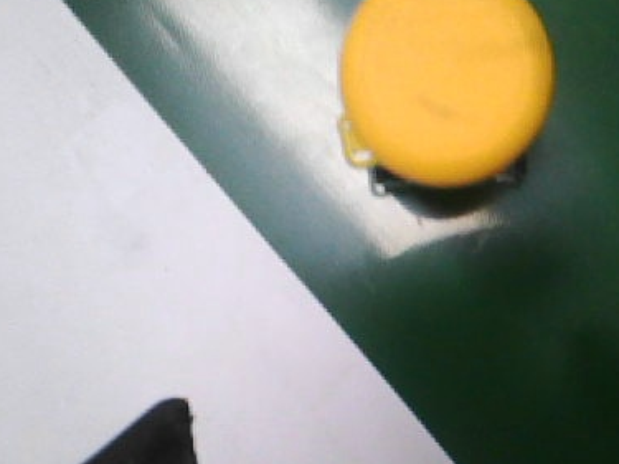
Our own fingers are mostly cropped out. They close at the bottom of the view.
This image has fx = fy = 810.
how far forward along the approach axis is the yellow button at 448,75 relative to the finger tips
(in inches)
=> About 1.8 in along the axis.
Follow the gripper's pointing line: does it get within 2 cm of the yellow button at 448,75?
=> No.
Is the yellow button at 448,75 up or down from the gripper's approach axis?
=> It's up.
